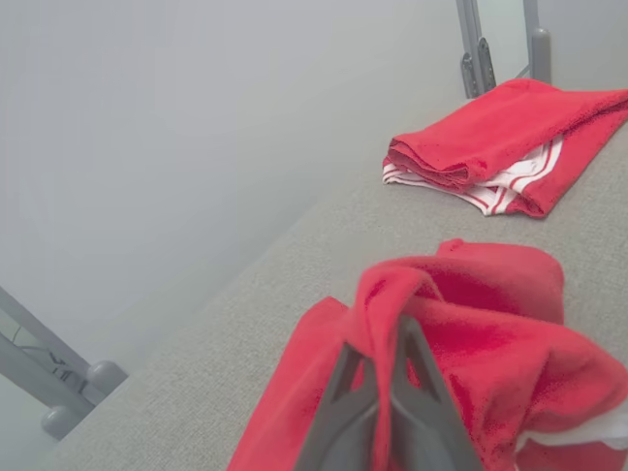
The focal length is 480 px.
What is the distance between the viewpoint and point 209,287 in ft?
2.579

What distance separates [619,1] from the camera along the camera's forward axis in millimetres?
812

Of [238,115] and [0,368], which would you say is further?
[238,115]

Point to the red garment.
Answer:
(491, 330)

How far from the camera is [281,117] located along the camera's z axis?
0.807m

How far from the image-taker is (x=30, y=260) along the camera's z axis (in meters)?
0.624

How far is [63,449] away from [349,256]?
28.9cm

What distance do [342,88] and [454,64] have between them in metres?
0.331

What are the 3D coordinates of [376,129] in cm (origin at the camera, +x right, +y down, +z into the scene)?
(12.2, -20.4, 94.5)

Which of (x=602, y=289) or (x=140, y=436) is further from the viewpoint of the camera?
(x=140, y=436)

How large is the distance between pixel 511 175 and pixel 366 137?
549 millimetres

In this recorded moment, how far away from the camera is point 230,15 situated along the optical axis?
28.45 inches

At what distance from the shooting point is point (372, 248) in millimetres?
423

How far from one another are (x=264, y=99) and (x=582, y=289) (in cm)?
59.7

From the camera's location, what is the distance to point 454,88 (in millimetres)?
1068

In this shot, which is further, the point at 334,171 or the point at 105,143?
the point at 334,171

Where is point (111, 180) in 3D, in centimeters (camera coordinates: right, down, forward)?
(-25.4, -6.7, 66.5)

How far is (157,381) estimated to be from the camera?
1.365 feet
